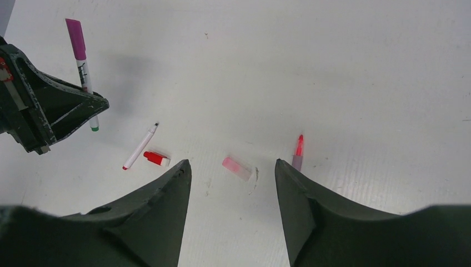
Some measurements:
### If the magenta cap near column 74, row 27 got shoved away from the pink-red stub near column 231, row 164, would it move to the right from the camera's view?
no

### If a card slides sideways across the lens and the magenta cap near column 74, row 27 is still visible after the pink-red stub is hidden, which side did the card come from, left or right?
right

